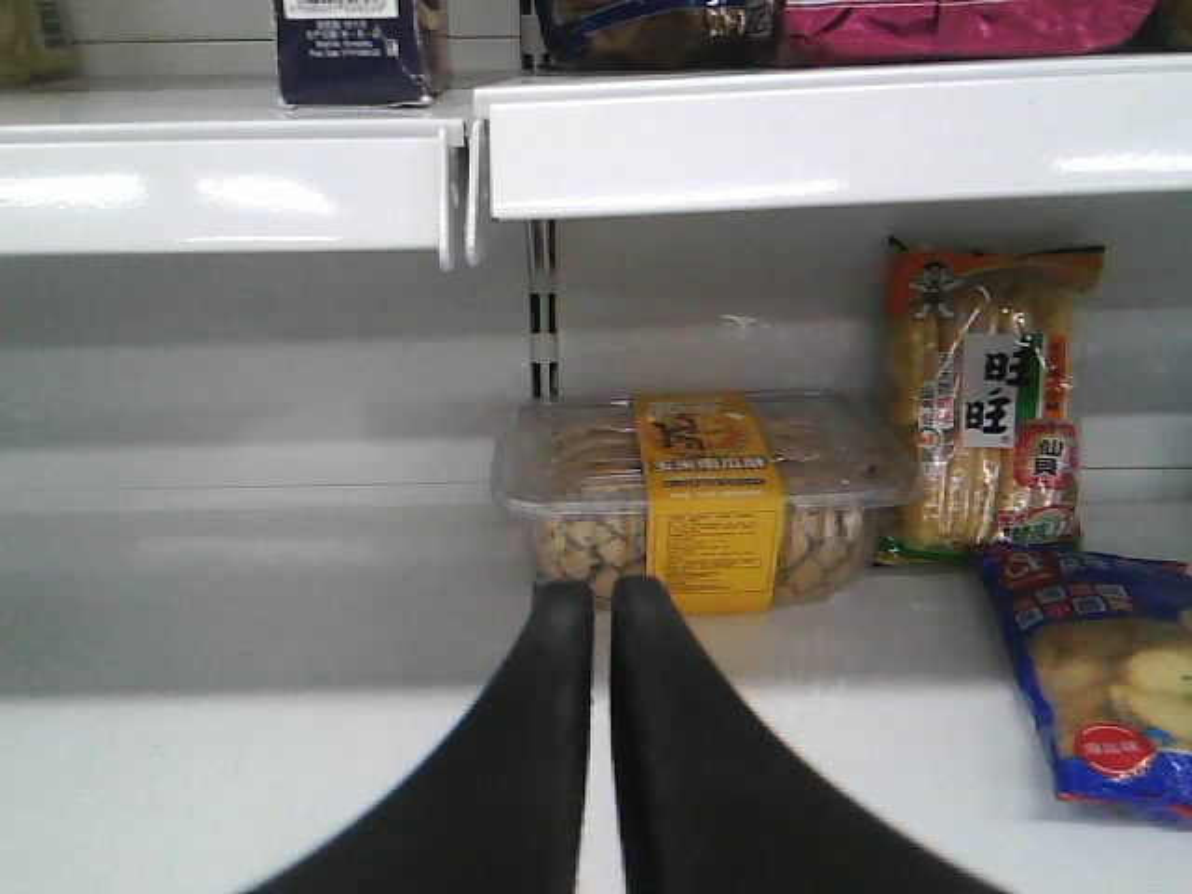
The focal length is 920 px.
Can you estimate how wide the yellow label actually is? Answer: about 2.8 in
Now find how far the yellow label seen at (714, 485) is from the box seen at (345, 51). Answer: about 12.0 in
